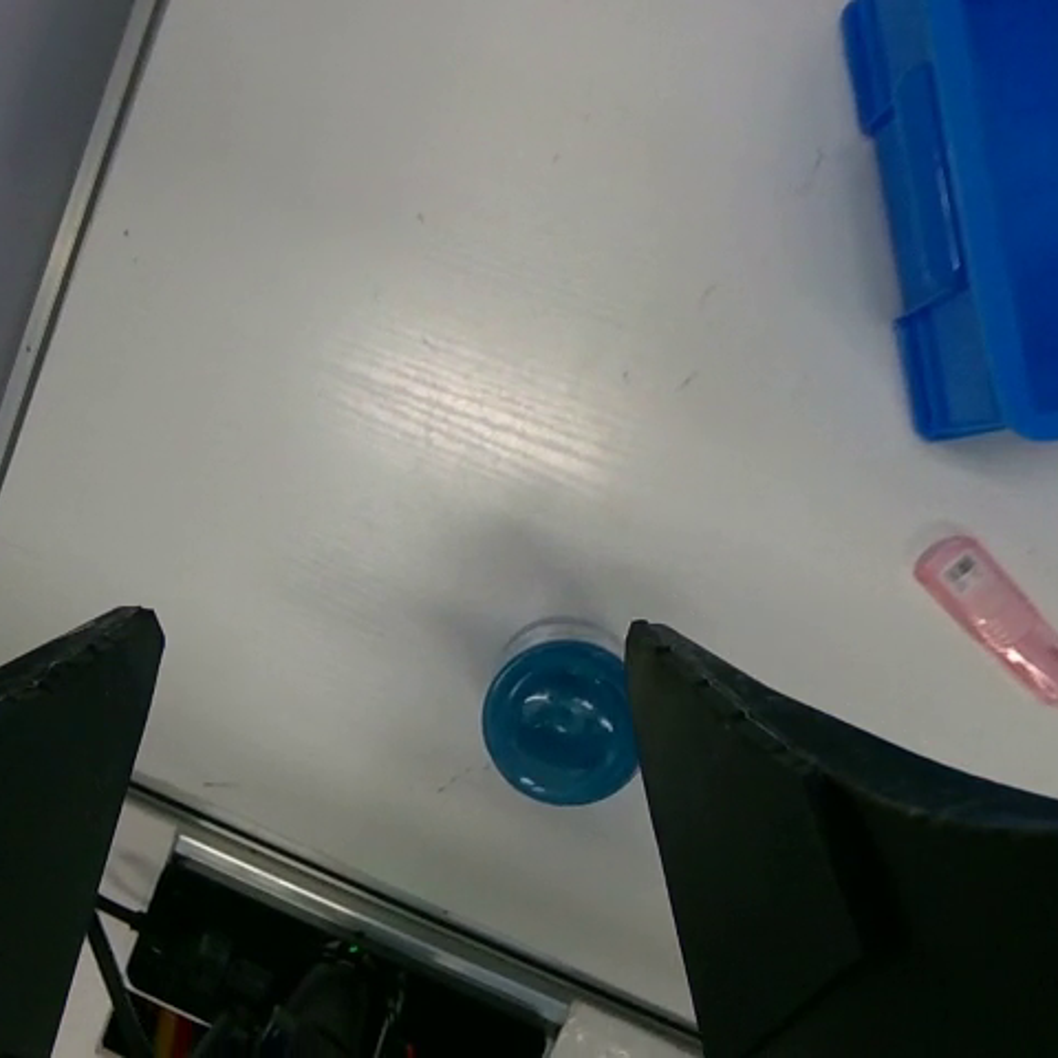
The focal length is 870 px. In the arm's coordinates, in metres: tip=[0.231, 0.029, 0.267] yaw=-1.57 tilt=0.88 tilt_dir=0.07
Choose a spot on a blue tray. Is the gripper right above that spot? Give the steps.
Blue tray: at (1017, 177)
Spot straight below the gripper: (462, 572)
Error right in the image ≈ 0.232 m
Error up in the image ≈ 0.167 m
Image right, in the arm's axes = (cos(yaw), sin(yaw)) = (cos(-1.57), sin(-1.57)) = (0.001, -1.000)
Image up, in the arm's axes = (-sin(yaw), cos(yaw)) = (1.000, 0.001)
Move = error right × image right + error up × image up = 0.232 × (0.001, -1.000) + 0.167 × (1.000, 0.001) = (0.167, -0.232) m
Target = tip + move = (0.231, 0.029) + (0.167, -0.232) = (0.398, -0.203) m
Length of the move = √(0.167² + (-0.232)²) = 0.286 m
Lined up (within 0.02 m)? 0.286 ≥ 0.02, so no
